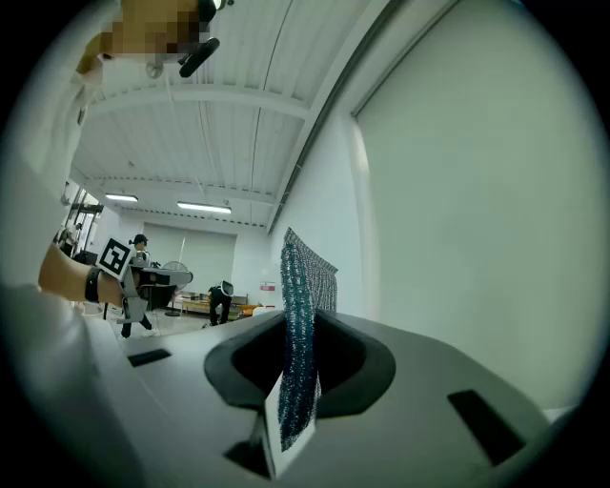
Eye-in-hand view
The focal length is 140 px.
From the camera's viewpoint, the closer of the point at (311, 147) and the point at (342, 273) is the point at (342, 273).
The point at (379, 250) and the point at (342, 273) are 0.2 m apart.
The camera is separated from the point at (193, 237) by 3.8 m.
Along the camera's viewing axis, the point at (379, 250) is 0.6 m out.
Looking through the camera, the point at (359, 213) is about 0.7 m away.
The estimated depth of the point at (288, 172) from the camera is 2.0 m.
